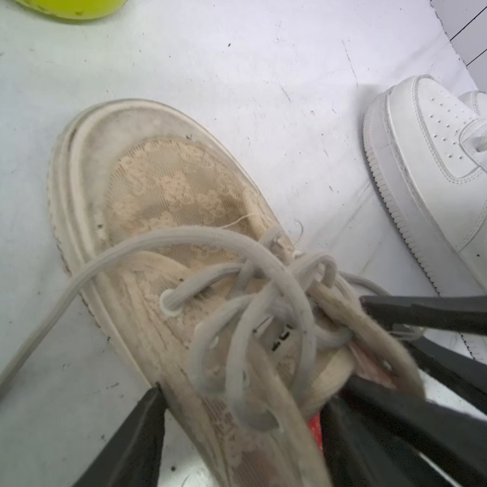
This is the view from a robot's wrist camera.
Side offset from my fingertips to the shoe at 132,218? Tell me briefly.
Something like 1.7in to the left.
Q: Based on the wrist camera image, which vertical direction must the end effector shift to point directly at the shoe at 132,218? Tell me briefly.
Up.
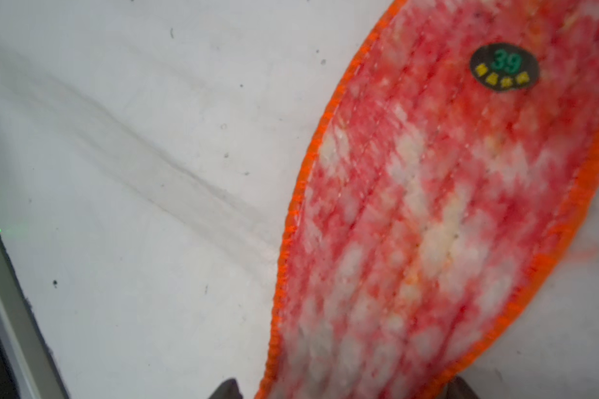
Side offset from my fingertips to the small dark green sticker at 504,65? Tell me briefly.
Something like 1.6in to the right.
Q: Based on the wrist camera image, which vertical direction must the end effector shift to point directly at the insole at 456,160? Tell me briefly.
Up.
